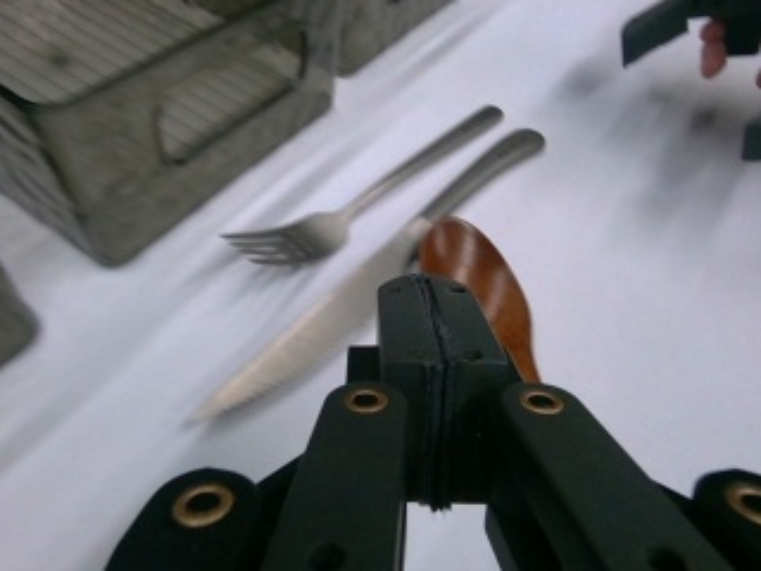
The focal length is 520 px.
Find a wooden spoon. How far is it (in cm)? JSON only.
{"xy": [457, 255], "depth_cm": 21.2}
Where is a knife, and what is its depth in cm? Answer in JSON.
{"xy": [343, 312], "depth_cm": 20.7}
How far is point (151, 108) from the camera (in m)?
0.172
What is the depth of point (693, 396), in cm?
21.2
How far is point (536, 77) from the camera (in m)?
0.330
